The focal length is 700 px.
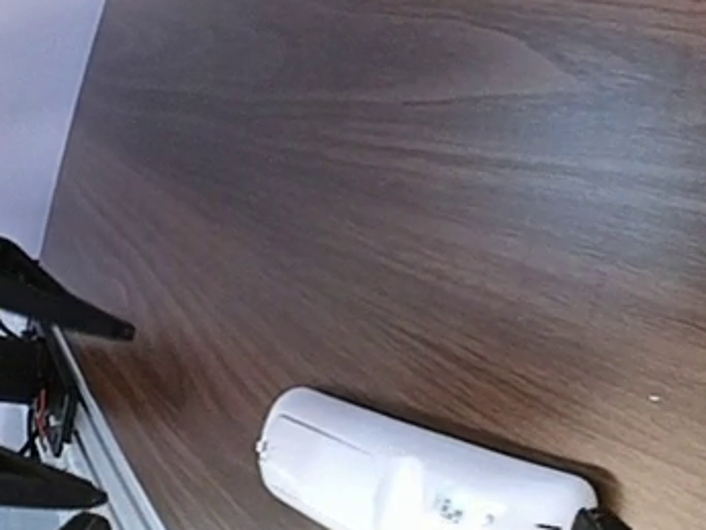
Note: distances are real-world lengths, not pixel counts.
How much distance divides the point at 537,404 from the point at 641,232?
0.184ft

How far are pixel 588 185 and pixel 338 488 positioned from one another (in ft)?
0.399

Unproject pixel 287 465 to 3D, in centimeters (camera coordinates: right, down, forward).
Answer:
(-2.3, 7.2, 24.1)

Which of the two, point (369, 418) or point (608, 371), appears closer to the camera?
point (608, 371)

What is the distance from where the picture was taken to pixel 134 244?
0.463 metres

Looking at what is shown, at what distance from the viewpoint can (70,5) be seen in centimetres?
69.7

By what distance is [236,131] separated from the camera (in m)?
0.362

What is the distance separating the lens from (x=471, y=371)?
211 millimetres

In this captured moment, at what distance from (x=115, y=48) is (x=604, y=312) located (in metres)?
0.547

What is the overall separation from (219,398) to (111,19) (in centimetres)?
45.7

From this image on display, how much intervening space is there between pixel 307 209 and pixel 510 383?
130 millimetres

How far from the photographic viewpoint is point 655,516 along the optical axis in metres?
0.156

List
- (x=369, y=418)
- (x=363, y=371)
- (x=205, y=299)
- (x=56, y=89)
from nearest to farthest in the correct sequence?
(x=369, y=418)
(x=363, y=371)
(x=205, y=299)
(x=56, y=89)

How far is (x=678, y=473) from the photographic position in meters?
0.153

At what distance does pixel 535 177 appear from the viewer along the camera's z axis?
0.201m

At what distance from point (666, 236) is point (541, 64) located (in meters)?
0.070

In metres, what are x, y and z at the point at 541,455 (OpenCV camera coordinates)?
(0.053, 0.054, 0.186)

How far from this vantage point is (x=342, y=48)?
0.292 meters

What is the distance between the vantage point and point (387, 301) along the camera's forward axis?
24.7 centimetres

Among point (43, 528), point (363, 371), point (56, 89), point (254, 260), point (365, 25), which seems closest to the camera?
point (363, 371)

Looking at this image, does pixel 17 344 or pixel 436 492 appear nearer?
pixel 436 492

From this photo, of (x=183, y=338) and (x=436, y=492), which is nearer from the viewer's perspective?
(x=436, y=492)

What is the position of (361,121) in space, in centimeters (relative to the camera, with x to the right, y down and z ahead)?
(0.3, -5.7, 27.3)
